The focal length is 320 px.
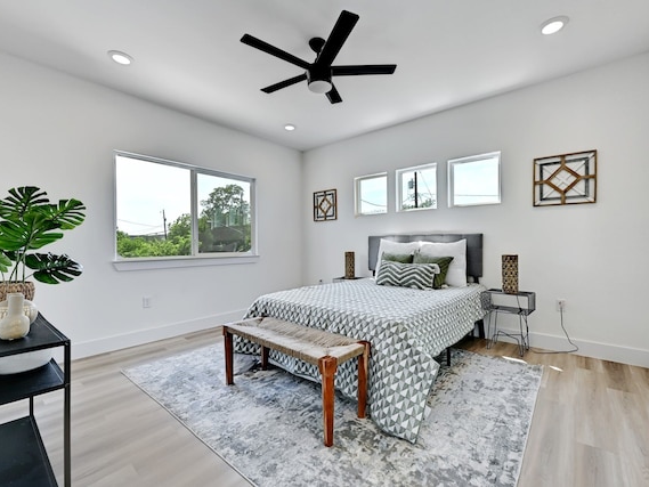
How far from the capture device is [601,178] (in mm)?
2728

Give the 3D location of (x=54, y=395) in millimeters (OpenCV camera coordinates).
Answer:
(-1902, 1070, 2339)

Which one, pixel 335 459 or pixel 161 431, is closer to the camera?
pixel 335 459

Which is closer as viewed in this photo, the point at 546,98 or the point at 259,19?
the point at 259,19

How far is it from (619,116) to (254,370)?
3828 millimetres

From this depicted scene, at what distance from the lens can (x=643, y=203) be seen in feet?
8.38

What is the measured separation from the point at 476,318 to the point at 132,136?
13.0ft

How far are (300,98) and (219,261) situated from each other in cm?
226

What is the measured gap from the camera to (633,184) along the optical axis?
2593 millimetres

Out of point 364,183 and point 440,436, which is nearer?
point 440,436

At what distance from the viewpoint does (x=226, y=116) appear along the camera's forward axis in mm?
3926

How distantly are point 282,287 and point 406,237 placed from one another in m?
2.13

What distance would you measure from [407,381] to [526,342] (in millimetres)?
1999

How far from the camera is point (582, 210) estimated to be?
9.27 ft

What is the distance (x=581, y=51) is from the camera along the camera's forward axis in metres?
2.51

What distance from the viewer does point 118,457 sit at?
5.48 feet

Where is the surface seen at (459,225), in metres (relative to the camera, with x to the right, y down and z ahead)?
(1.56, -0.21, 3.61)

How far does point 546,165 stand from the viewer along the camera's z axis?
9.88 feet

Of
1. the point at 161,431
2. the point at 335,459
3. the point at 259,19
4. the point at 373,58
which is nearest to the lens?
the point at 335,459

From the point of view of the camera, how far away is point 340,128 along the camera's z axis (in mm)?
4287

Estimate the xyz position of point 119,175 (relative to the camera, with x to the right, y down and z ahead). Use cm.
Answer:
(-214, -72, 343)

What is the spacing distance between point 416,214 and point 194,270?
2851mm

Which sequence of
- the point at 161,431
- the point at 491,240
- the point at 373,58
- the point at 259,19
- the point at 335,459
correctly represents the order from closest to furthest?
the point at 335,459 → the point at 161,431 → the point at 259,19 → the point at 373,58 → the point at 491,240
